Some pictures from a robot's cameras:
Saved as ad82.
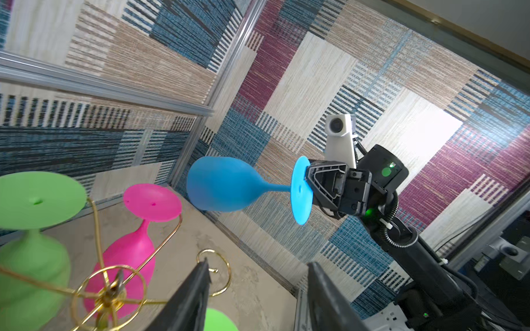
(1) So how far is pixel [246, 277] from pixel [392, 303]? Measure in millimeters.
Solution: 449 millimeters
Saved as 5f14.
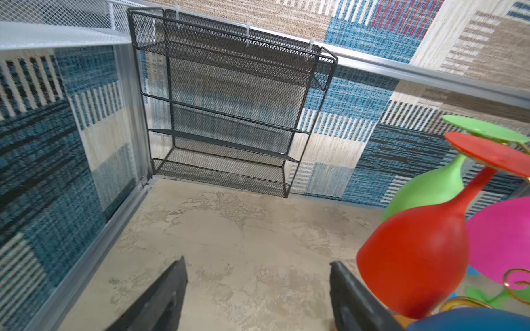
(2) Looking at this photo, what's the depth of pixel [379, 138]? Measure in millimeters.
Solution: 572 millimeters
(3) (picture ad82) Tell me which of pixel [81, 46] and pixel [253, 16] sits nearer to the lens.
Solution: Pixel [81, 46]
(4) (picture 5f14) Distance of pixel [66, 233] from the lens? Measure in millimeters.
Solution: 349 millimeters
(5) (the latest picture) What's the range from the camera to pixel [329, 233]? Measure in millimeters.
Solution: 528 millimeters
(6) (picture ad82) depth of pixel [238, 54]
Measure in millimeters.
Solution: 765 millimeters
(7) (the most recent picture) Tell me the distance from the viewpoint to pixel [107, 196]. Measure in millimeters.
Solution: 452 millimeters
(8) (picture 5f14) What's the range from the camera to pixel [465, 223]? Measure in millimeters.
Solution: 188 millimeters
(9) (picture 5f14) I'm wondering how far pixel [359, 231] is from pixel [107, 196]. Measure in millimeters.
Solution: 657 millimeters
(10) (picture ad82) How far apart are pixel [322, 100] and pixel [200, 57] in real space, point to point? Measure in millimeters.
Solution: 445 millimeters
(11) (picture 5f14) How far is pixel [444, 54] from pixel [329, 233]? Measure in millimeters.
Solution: 478 millimeters
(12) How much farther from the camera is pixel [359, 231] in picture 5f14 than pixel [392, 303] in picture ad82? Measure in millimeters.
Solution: 84 millimeters
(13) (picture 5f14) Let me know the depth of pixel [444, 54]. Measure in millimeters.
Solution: 457 millimeters
